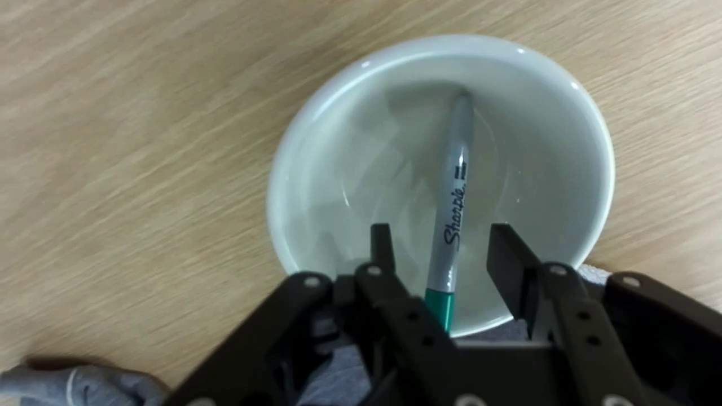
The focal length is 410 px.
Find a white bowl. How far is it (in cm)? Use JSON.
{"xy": [354, 172], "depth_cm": 20.7}
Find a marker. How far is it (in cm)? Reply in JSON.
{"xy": [454, 171], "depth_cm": 17.5}
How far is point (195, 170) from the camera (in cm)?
20.9
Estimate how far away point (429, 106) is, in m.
0.19
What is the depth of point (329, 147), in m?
0.18
